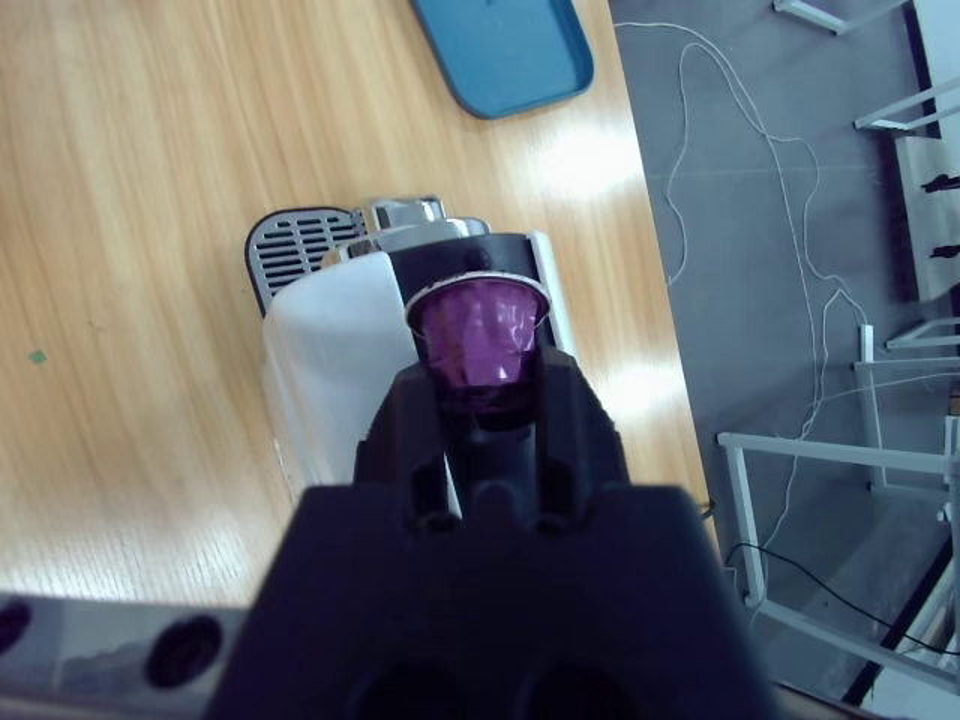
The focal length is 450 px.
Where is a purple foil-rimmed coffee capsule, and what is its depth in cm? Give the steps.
Location: (474, 318)
Endpoints: (461, 275), (515, 384)
Span in pixels = sqrt((515 - 461)**2 + (384 - 275)**2) = 122 px
Physical span ~ 3.2 cm
Depth = focal length * physical span / span in pixels = 450 * 3.2 / 122 = 11.8 cm
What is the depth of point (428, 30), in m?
0.36
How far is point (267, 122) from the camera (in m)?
0.30
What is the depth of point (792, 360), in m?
1.93
